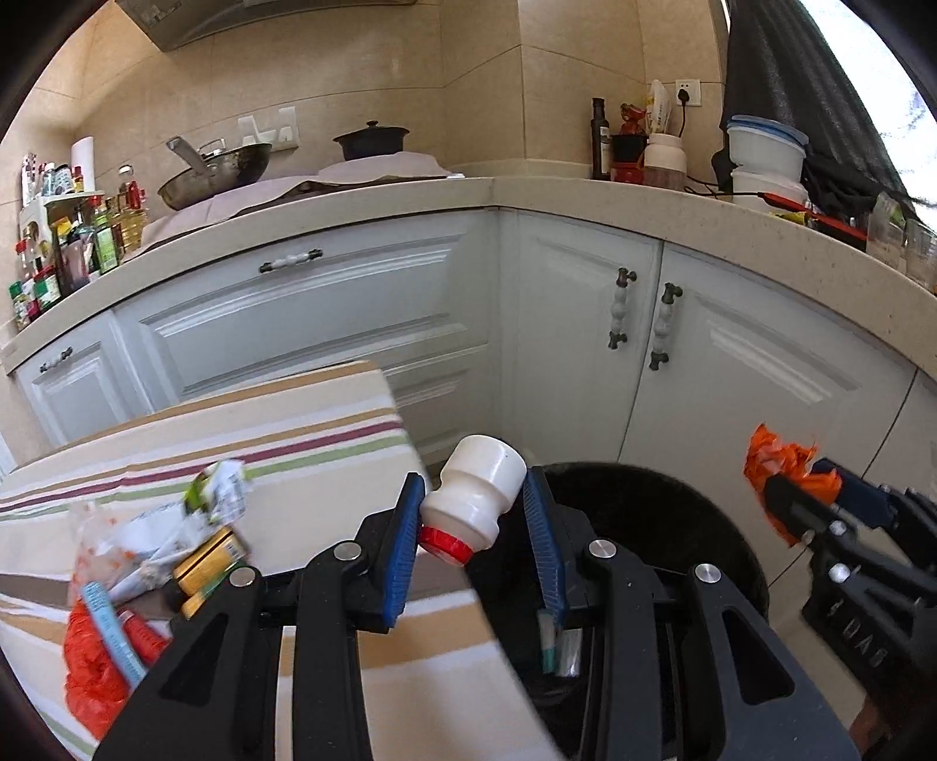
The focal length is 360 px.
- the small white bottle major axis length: 4.0 centimeters
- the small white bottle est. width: 2.1 centimeters
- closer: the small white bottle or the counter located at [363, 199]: The small white bottle
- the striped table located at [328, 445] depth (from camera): 26.2 centimeters
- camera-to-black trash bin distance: 28.6 centimeters
